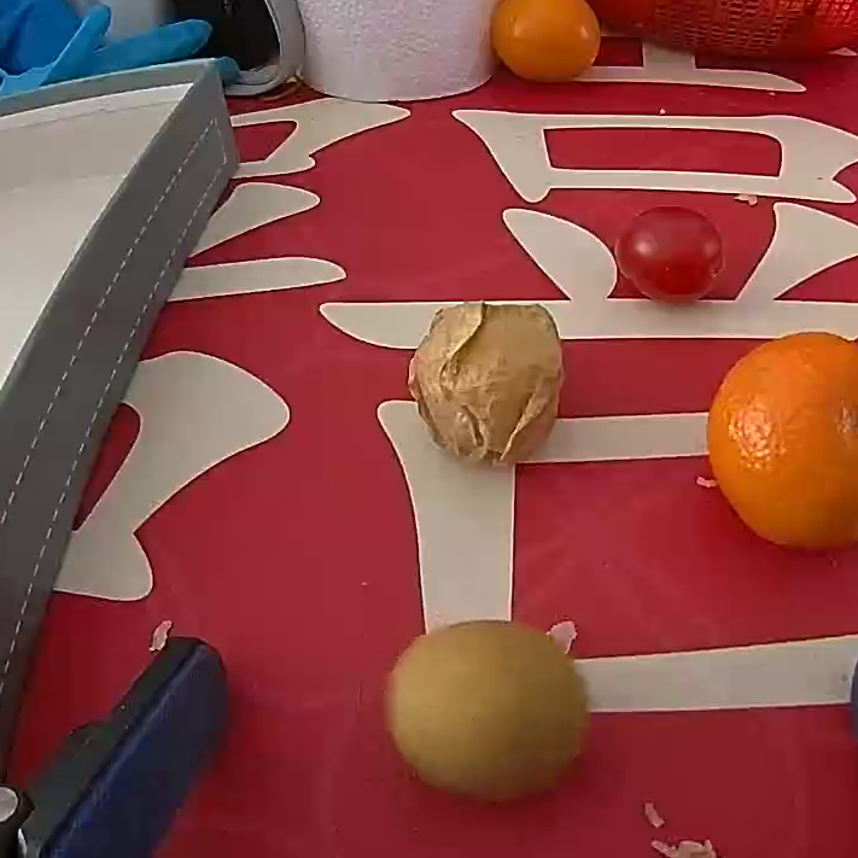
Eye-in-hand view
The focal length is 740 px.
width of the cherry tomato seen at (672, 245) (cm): 2.3
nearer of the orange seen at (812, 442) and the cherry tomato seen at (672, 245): orange
